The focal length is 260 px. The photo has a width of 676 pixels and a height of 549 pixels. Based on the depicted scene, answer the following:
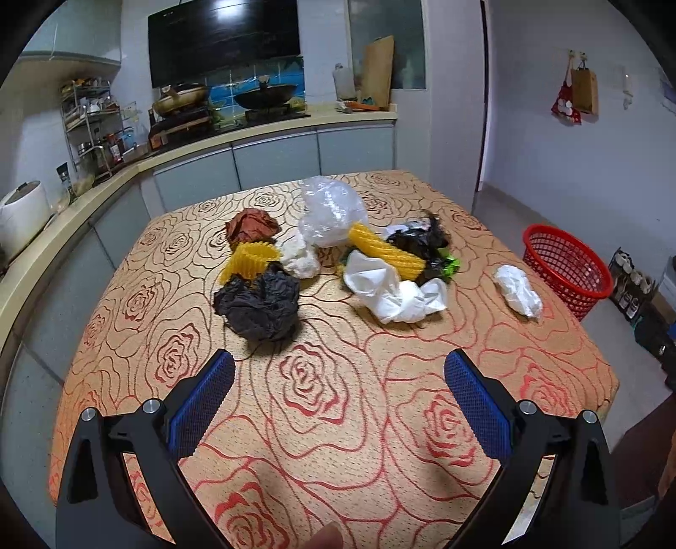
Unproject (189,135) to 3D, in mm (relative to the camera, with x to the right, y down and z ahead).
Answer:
(-691, -678, 936)

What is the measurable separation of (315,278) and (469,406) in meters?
0.237

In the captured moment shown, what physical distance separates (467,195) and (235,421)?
1.303m

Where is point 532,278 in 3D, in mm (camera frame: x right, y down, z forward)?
(260, -3, 276)

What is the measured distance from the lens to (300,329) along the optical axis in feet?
0.810

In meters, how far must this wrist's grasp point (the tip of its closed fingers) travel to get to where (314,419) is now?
0.086

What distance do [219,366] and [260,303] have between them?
108 millimetres

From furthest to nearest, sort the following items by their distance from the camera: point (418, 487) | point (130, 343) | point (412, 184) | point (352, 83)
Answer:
1. point (352, 83)
2. point (412, 184)
3. point (130, 343)
4. point (418, 487)

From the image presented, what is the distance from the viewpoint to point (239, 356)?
22.4 centimetres

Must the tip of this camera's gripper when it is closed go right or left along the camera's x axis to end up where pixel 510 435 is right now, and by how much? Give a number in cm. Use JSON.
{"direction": "right", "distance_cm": 5.2}

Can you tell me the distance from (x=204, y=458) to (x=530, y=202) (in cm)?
252.3

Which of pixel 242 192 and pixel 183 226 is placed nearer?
pixel 183 226

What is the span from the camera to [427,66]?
0.689 metres

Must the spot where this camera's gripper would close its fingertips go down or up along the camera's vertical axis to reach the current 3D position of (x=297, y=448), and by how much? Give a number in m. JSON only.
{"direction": "down", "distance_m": 0.086}

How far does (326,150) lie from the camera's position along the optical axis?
104.5 centimetres

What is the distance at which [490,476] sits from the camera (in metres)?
0.122

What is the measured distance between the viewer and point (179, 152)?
2.693 feet

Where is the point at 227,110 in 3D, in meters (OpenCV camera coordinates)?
(-0.648, -1.001, 1.186)

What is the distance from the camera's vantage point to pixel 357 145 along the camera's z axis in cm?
107.6

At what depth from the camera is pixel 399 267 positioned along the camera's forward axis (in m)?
0.236

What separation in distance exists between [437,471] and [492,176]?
264.6cm

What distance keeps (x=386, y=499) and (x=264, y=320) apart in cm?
16.5

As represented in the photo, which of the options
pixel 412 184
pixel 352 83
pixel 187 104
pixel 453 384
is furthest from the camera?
pixel 352 83

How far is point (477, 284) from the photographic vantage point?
27.6 cm

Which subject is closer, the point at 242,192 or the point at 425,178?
the point at 242,192

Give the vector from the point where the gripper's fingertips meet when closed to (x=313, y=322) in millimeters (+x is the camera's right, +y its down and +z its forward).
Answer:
(-23, 6, 122)

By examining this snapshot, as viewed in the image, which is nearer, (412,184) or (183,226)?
(183,226)
